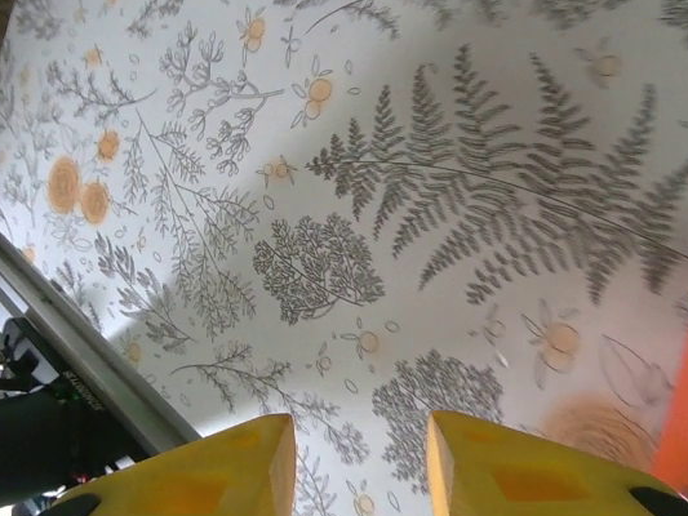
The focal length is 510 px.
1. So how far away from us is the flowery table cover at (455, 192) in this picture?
20.6 centimeters
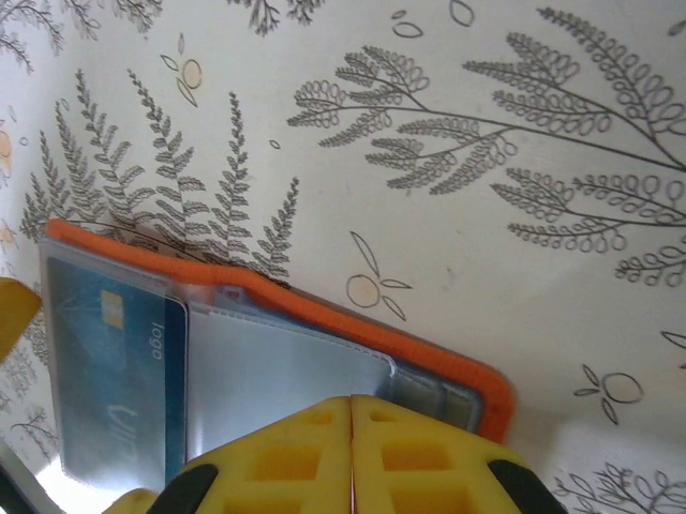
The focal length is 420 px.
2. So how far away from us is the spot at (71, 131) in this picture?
14.8 centimeters
